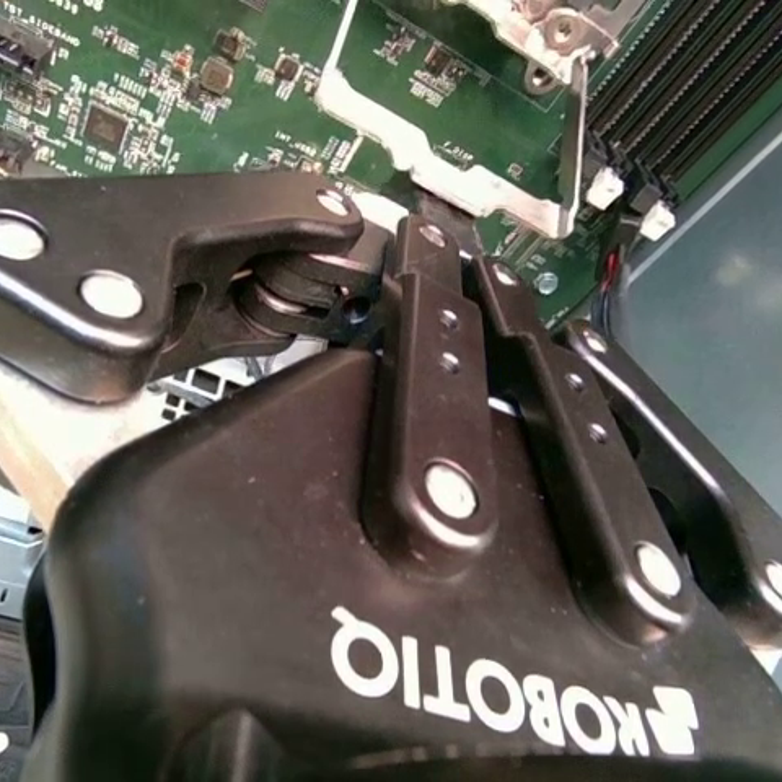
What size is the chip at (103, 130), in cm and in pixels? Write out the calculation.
Real span ≈ 1.1 cm
Opposite edges: (97, 147), (112, 110)
Span in the image = √((112 − 97)² + (147 − 110)²) = 40 px
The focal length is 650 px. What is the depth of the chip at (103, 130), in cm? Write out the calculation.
Distance from the camera = focal length × real span ÷ span in the image = 650 × 1.1 ÷ 40 = 17.9 cm
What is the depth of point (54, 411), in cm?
8.0
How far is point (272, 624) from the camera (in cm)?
6.1
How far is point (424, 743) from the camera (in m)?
0.059
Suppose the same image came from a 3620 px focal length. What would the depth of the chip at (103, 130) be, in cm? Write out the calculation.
Distance from the camera = focal length × real span ÷ span in the image = 3620 × 1.1 ÷ 40 = 99.6 cm
